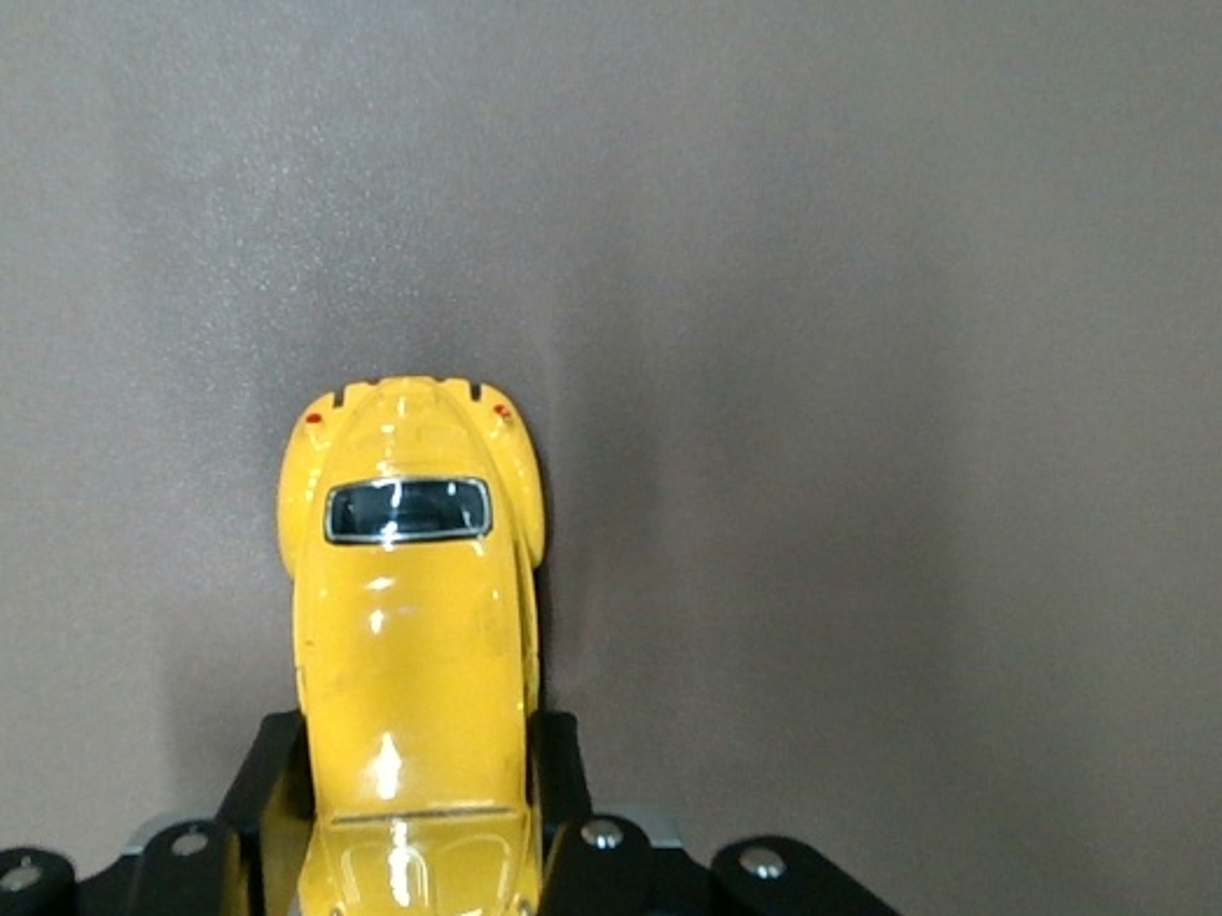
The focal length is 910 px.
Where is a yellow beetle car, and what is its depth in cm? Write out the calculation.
Position in the image: (410, 498)
Endpoints: (297, 665), (536, 665)
Apparent size = 536 - 297 = 239 px
Actual size ≈ 4.0 cm
Depth = focal length * actual size / apparent size = 910 * 4.0 / 239 = 15.2 cm
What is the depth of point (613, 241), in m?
0.173
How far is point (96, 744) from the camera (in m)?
0.179
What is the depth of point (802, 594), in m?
0.178
